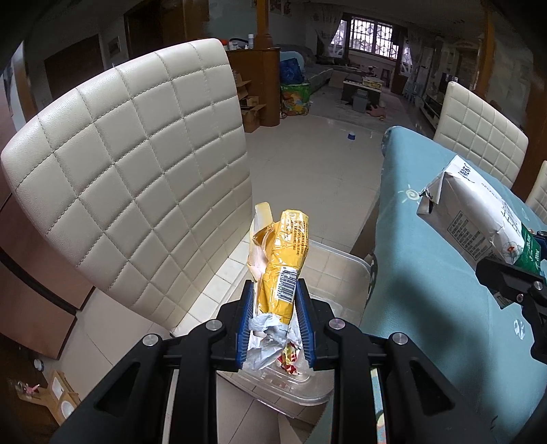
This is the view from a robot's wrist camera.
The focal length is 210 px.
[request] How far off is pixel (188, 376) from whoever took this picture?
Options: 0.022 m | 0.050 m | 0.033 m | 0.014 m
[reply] 0.050 m
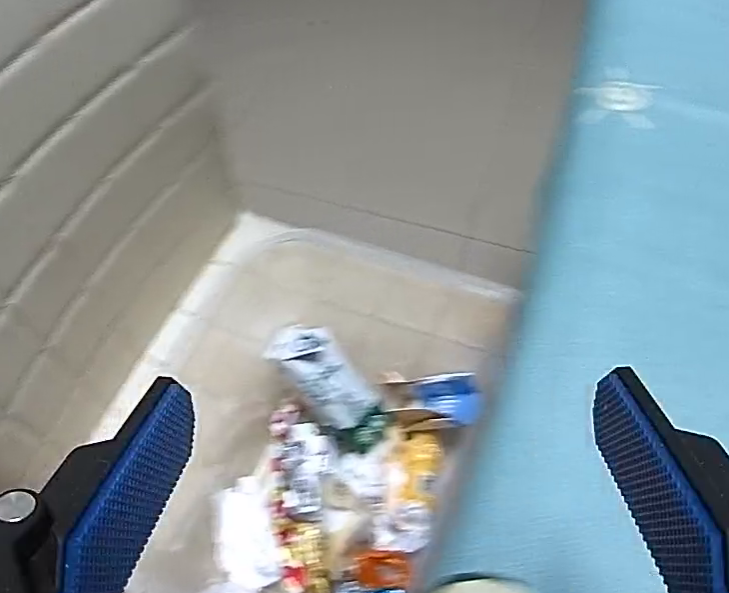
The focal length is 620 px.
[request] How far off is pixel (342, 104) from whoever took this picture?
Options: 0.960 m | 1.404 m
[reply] 1.404 m
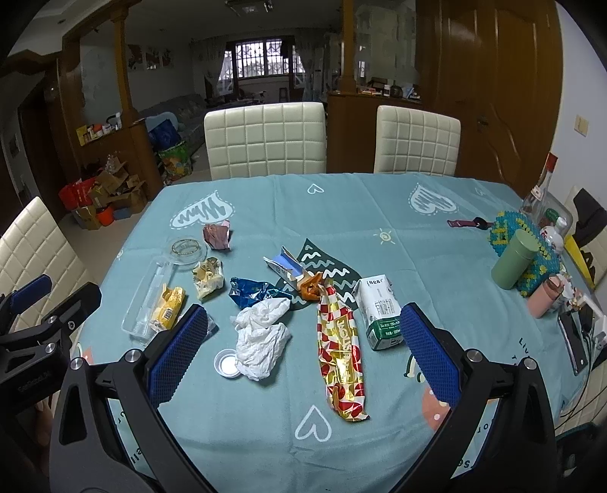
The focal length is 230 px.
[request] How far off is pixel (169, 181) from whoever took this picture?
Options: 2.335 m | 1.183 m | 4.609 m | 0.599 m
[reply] 2.335 m
